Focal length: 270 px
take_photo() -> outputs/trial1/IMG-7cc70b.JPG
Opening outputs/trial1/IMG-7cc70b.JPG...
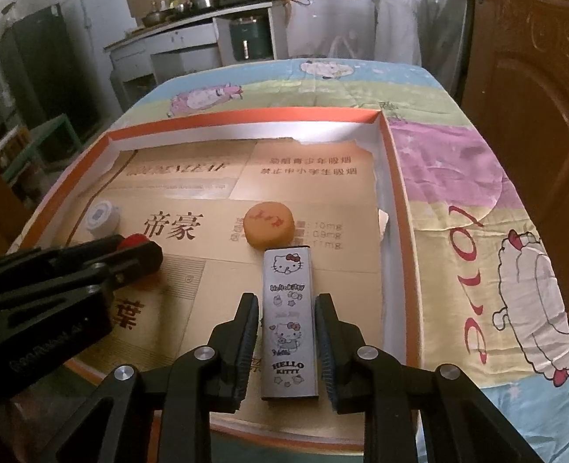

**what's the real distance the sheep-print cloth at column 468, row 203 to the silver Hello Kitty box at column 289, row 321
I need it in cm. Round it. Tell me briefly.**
Just about 16 cm.

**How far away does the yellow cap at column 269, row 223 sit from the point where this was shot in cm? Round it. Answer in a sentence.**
Its depth is about 15 cm.

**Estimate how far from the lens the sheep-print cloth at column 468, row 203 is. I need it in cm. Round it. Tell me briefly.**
17 cm.

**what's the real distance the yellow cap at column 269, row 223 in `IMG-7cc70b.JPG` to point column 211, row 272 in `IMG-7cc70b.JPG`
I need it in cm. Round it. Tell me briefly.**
Approximately 4 cm.

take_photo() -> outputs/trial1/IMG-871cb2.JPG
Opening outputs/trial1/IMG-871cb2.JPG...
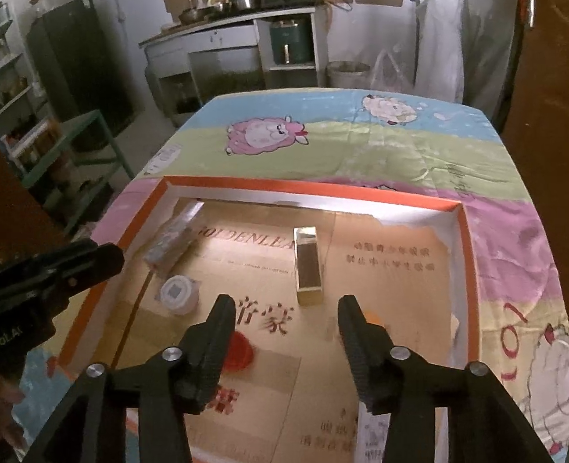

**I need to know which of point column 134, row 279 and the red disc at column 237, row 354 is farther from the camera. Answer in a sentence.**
It's point column 134, row 279.

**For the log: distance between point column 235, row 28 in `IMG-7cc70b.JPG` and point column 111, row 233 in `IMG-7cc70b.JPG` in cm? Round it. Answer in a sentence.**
It comes to 162 cm.

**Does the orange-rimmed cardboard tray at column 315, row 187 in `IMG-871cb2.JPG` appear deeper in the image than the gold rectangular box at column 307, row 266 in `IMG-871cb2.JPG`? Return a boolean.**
True

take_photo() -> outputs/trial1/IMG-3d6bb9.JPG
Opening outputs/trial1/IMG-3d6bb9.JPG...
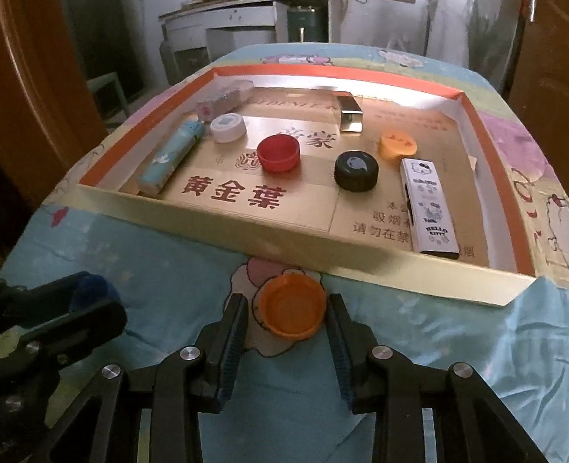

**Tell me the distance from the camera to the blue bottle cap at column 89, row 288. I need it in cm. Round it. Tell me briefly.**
11 cm, roughly.

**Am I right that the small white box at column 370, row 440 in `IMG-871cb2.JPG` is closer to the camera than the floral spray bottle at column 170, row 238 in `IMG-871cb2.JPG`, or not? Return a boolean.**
True

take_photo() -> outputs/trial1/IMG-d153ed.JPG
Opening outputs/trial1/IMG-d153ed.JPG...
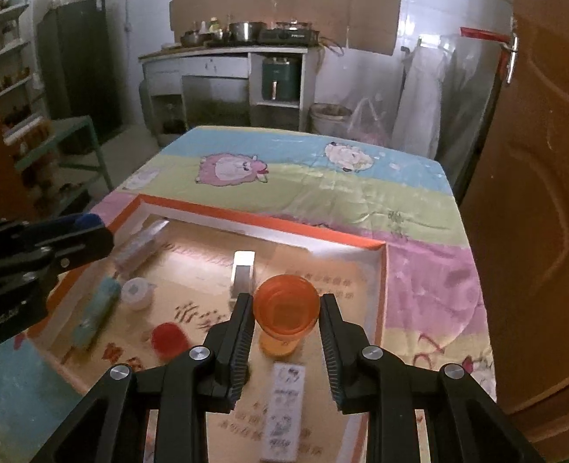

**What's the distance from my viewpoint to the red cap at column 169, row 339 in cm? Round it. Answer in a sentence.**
The camera is 19 cm from the red cap at column 169, row 339.

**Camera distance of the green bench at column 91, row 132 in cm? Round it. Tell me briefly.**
Approximately 119 cm.

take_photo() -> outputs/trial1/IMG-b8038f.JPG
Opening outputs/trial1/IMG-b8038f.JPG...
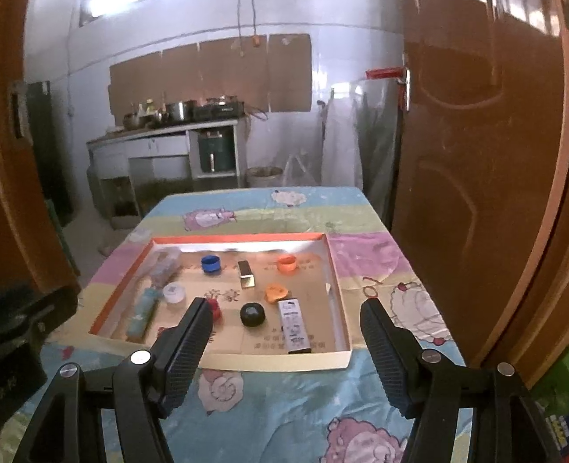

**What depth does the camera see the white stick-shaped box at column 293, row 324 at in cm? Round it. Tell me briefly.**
Looks like 29 cm.

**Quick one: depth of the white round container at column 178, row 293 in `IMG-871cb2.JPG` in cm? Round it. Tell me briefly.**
Roughly 19 cm from the viewpoint.

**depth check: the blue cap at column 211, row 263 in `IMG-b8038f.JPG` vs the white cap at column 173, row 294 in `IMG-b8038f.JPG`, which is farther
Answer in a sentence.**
That would be the blue cap.

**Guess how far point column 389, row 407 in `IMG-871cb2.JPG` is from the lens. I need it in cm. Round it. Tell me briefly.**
6 cm.

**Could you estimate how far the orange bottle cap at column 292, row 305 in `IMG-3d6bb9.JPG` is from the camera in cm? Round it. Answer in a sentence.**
That's 12 cm.

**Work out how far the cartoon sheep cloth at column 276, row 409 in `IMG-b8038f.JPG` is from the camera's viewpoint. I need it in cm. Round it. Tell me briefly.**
Somewhere near 21 cm.

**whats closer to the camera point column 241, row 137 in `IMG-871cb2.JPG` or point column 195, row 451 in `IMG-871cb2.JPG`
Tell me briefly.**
Should be point column 195, row 451 in `IMG-871cb2.JPG`.

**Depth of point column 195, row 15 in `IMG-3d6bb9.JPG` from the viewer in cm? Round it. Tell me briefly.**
Roughly 128 cm from the viewpoint.

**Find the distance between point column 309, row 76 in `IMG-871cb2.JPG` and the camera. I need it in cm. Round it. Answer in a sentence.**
Point column 309, row 76 in `IMG-871cb2.JPG` sits about 143 cm away.

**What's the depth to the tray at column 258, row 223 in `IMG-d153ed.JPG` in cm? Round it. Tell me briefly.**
Estimated at 28 cm.

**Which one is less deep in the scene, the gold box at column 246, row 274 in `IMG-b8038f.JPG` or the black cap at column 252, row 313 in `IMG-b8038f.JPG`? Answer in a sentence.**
That's the black cap.

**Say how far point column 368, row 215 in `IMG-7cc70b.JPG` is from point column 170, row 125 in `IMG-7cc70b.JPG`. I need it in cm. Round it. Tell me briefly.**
Around 21 cm.

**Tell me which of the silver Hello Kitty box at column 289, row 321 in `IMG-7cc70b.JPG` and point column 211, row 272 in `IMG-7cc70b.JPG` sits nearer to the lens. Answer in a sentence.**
Pretty sure it's the silver Hello Kitty box at column 289, row 321 in `IMG-7cc70b.JPG`.

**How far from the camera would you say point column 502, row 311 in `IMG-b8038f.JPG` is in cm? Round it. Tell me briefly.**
Maybe 42 cm.

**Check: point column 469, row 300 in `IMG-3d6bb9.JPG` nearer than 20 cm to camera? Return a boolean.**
True

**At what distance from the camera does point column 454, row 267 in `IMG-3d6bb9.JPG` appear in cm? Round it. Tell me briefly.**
Depth: 10 cm.

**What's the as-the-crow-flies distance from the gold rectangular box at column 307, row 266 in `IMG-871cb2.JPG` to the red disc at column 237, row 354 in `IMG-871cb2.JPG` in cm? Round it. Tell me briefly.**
Best guess: 8 cm.

